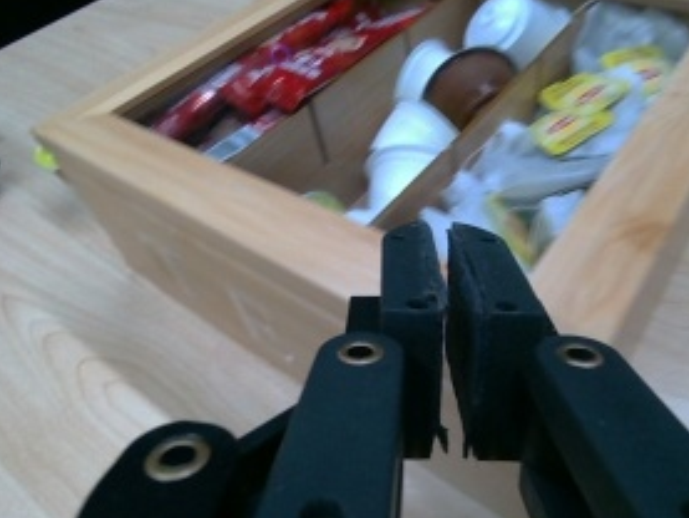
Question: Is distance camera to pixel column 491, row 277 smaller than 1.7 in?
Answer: No

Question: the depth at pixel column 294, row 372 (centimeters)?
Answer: Around 21.7 cm.

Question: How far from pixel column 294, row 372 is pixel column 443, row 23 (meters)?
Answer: 0.193 m

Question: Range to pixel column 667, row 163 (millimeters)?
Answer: The camera is 147 mm from pixel column 667, row 163.

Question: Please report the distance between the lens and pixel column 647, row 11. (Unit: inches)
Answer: Approximately 9.3 in.

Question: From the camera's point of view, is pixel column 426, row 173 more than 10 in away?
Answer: No

